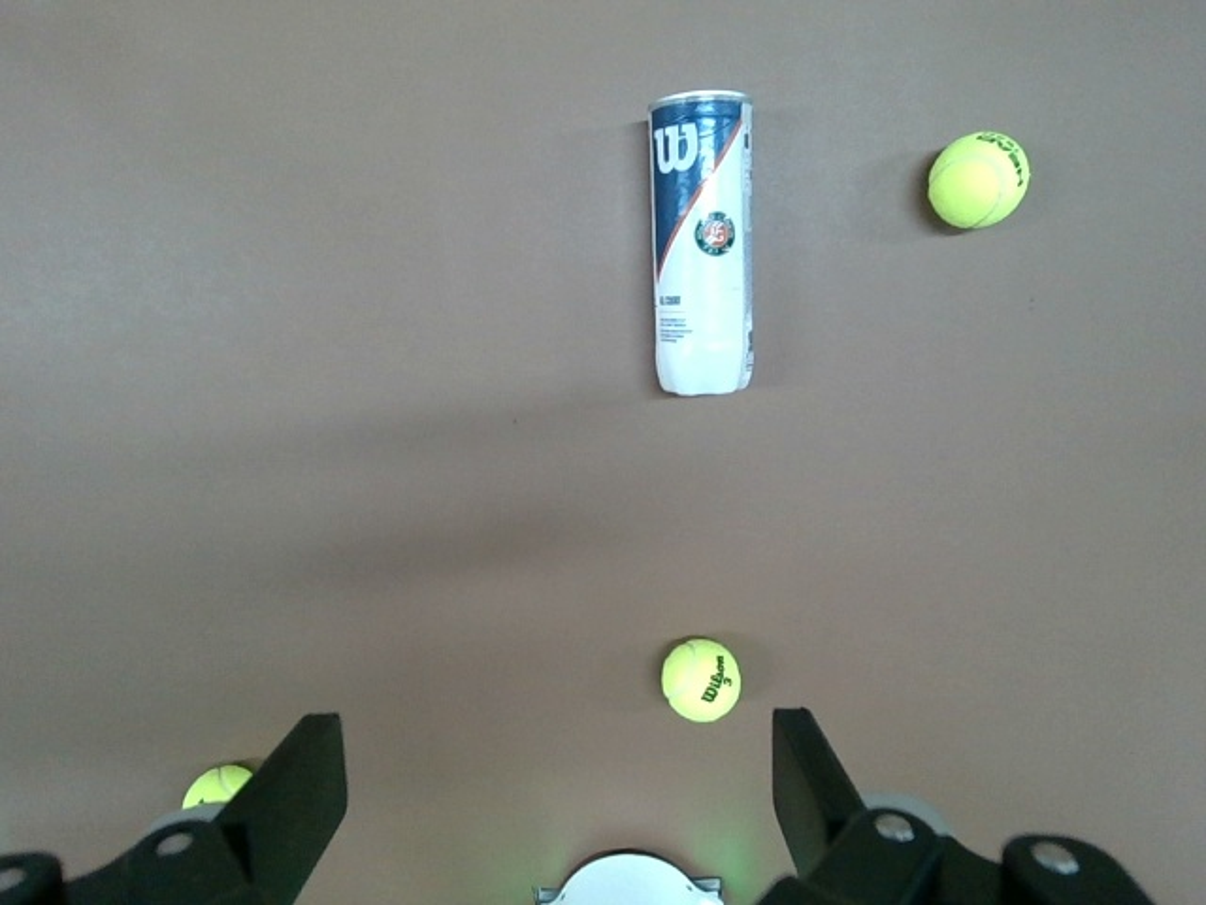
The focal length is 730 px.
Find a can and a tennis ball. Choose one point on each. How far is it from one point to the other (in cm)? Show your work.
Can: pixel (701, 131), depth ≈ 49.7 cm
Tennis ball: pixel (982, 170), depth ≈ 51.1 cm
Offset in the image plane ≈ 20.1 cm
Depth offset = 51.1 − 49.7 = 1.4 cm
Distance = √(offset in the image plane² + depth offset²) = √(20.1² + 1.4²) = 20.1 cm
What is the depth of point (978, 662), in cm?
66.0
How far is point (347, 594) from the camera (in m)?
0.658
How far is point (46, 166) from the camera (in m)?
0.574
